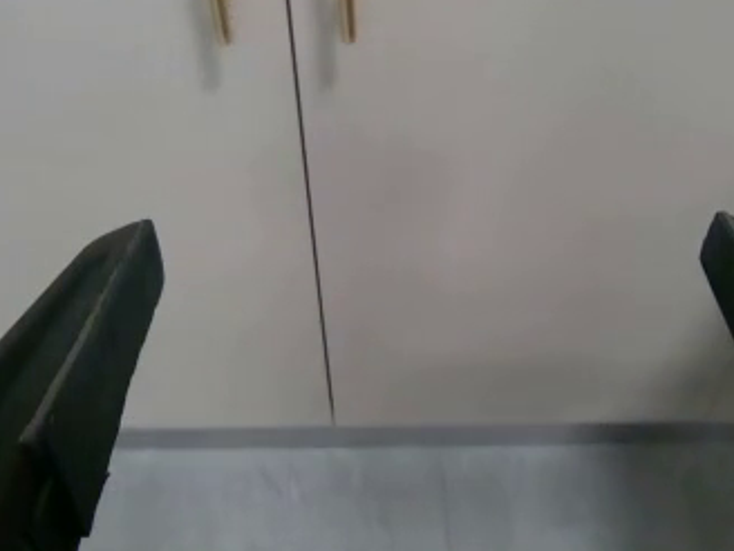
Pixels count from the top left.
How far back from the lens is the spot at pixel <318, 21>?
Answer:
0.471 meters
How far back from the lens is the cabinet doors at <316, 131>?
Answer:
0.527 meters
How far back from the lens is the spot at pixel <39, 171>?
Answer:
0.548 meters
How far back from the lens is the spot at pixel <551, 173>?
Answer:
0.552 meters
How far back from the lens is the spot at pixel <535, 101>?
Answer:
0.511 meters
